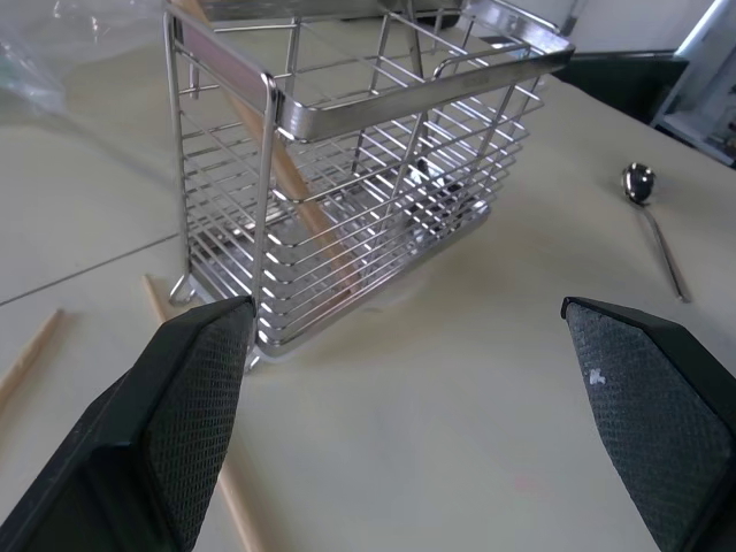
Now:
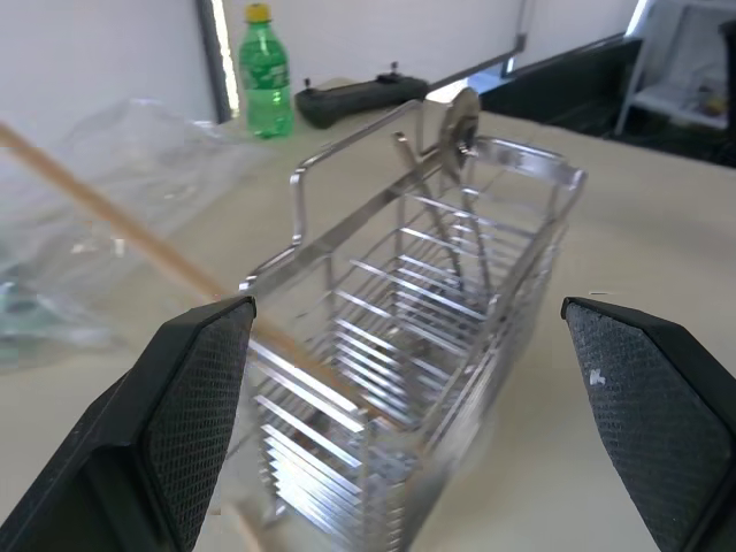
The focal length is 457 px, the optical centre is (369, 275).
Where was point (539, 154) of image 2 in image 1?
[537, 24]
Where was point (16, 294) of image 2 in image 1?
out of view
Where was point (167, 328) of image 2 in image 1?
on the gripper
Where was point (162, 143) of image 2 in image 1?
out of view
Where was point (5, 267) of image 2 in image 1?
out of view
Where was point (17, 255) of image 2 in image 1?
out of view
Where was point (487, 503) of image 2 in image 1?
[388, 341]
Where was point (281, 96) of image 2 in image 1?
out of view
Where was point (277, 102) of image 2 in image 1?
out of view
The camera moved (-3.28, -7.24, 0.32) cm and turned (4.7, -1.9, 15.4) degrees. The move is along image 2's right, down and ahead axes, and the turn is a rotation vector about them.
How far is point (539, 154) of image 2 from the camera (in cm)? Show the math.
Match in image 1: (537, 24)
Lens distortion: small
Corrected for the turn = (537, 24) rotated by (-4.7, 1.9, -15.4) degrees = (481, 33)
Parallax in y = 33 − 154 = -121 px
Pixels from centre = 33 − 275 = -242 px
Depth = (focal length × move down − pixels from centre × move ahead) / parallax = (457 × (-7.24) − (-242) × 0.32) / (-121) = (-3308.68 − (-77.44)) / (-121) = -3231.24 / (-121) = 26.7 cm
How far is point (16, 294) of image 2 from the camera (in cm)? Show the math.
Match in image 1: out of view, so can't triangulate
Depth by eye ≈ 32.6 cm
